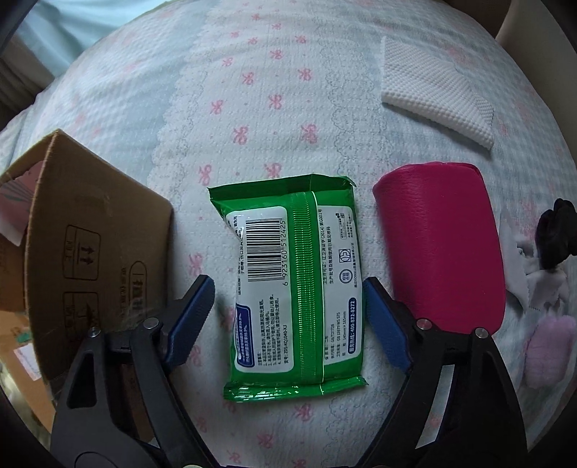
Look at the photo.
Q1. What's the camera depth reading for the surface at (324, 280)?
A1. It's 9.6 cm away.

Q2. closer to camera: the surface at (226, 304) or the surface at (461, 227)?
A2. I'd say the surface at (461, 227).

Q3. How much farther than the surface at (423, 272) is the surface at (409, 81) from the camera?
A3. Something like 5.0 cm.

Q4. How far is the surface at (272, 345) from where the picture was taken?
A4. It's roughly 8.8 cm from the lens.

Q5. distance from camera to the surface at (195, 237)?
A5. 13.1 cm.

